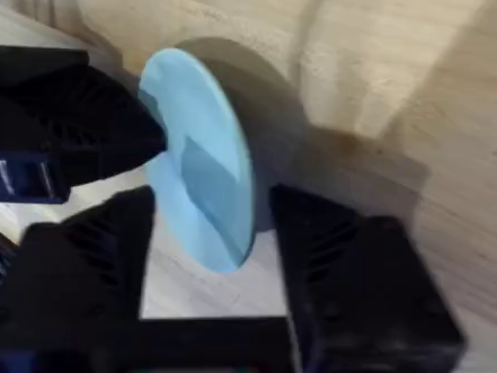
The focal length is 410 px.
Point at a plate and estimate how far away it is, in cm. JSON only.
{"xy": [202, 160], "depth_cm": 21.0}
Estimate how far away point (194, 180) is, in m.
0.222
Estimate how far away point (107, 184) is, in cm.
31.0
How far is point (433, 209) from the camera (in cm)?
17.1
